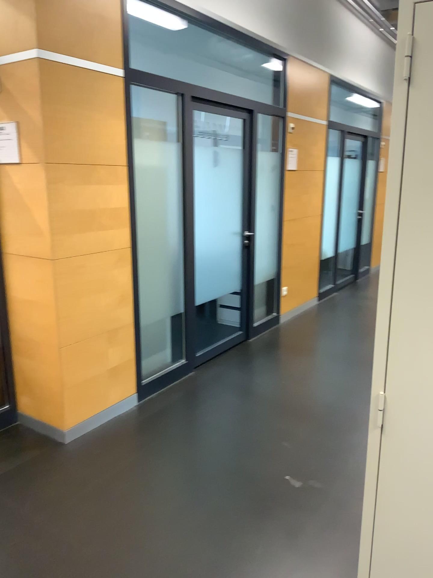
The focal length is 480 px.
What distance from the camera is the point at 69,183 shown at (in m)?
2.62

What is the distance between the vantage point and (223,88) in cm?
377

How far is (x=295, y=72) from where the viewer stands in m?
4.86

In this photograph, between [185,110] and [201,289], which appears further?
[201,289]

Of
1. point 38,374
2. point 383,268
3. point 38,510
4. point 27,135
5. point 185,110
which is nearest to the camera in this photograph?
point 383,268

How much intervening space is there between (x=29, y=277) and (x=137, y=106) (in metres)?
1.35

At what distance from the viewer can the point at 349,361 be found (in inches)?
157

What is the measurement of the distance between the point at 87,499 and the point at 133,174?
194 centimetres

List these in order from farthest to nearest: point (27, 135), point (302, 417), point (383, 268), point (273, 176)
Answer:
point (273, 176)
point (302, 417)
point (27, 135)
point (383, 268)

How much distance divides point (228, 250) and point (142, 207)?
1201 mm

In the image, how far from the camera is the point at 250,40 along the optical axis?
4.03 metres

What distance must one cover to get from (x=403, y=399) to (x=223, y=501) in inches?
55.6

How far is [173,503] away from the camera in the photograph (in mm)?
2246

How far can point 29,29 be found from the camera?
2354mm

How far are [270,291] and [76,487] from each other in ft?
9.25

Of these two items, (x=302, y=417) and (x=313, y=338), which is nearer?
(x=302, y=417)

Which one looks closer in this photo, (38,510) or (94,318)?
(38,510)

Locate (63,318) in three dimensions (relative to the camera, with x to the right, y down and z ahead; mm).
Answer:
(-861, 202, 2715)

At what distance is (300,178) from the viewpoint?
4.86 meters

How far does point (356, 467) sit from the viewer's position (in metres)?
2.56

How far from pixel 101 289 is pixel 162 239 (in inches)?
30.0

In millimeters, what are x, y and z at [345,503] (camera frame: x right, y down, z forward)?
(607, 1035, 2254)

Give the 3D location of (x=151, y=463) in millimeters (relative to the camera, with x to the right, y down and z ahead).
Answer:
(-345, 963, 2570)
